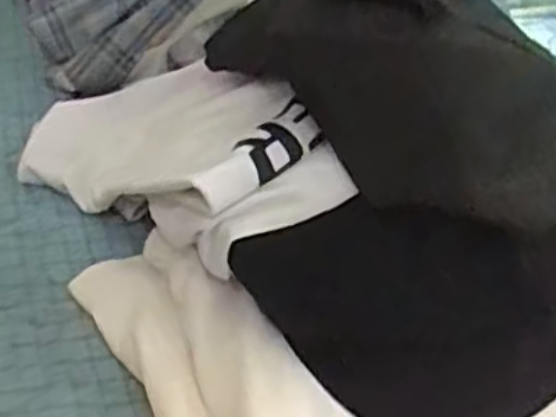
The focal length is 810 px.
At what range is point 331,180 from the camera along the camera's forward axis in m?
0.478

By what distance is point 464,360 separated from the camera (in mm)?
489

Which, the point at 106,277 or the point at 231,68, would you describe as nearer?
the point at 106,277

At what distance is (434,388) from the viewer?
1.612 feet

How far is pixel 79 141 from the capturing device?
597mm

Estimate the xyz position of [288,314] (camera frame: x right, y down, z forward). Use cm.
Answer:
(0.5, 6.2, 48.1)

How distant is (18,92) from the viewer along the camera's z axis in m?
0.649

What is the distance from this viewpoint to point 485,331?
1.598 feet

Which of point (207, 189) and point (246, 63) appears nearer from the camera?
point (207, 189)

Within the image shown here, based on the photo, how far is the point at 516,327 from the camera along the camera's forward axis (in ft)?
1.597

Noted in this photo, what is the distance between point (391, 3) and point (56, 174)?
264 mm

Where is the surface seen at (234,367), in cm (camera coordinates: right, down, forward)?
(-2.6, 9.1, 46.9)

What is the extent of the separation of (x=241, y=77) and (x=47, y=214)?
0.560 feet

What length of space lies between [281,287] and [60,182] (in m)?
0.198

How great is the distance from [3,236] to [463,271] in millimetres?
298

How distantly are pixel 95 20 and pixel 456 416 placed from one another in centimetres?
41.4

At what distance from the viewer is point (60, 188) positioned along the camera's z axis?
0.575m

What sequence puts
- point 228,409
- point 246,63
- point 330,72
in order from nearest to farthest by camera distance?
1. point 228,409
2. point 330,72
3. point 246,63

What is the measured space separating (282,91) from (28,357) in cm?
23.4

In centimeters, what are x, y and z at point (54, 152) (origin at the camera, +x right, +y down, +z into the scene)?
(-16.8, -4.2, 59.0)

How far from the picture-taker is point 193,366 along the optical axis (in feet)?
1.555

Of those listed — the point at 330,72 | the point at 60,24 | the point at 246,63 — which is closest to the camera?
the point at 330,72
